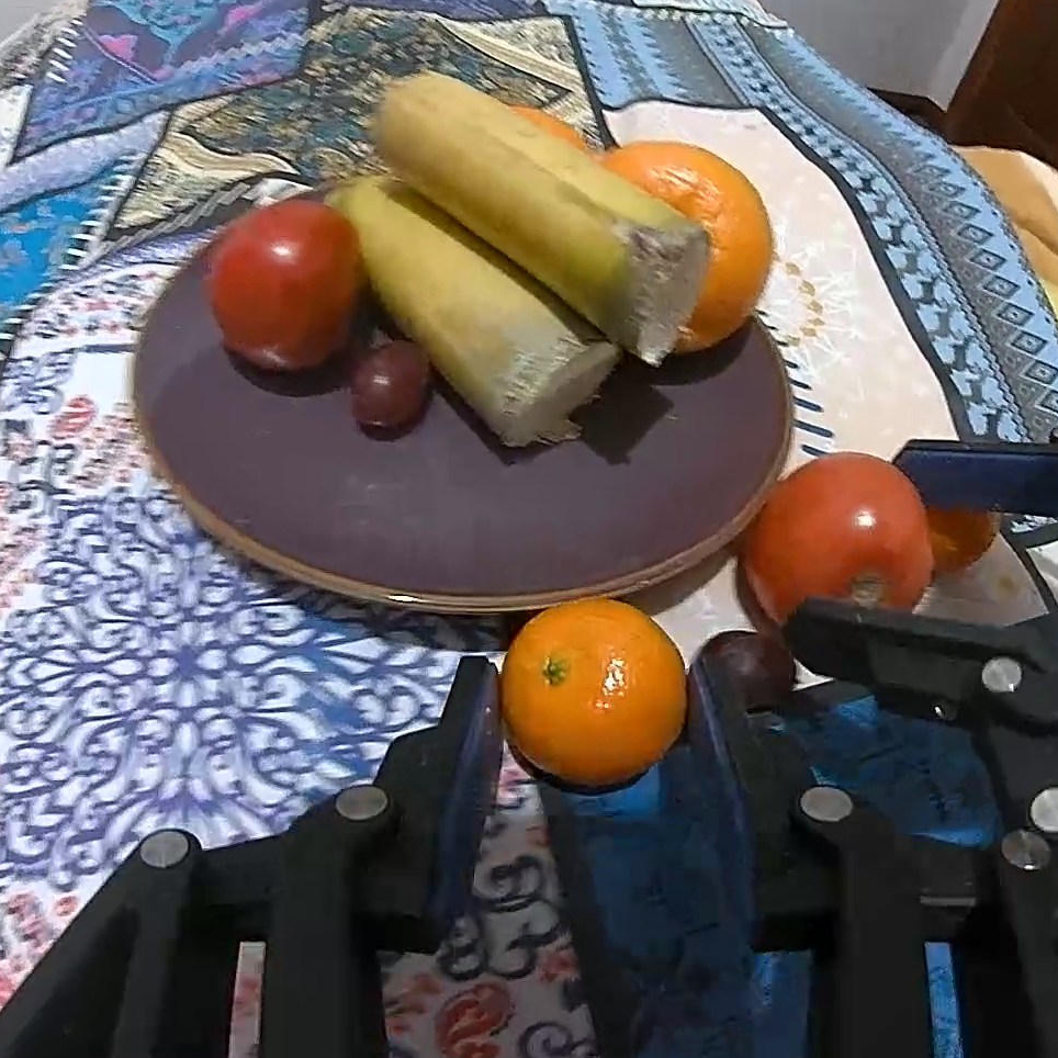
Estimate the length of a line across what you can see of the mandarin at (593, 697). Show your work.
Physical span ≈ 3.5 cm
Endpoints: (593, 598), (593, 788)
Span in the image = 788 − 598 = 190 px
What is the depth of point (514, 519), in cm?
16.1
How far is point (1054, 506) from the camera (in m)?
0.138
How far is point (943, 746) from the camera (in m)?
0.151
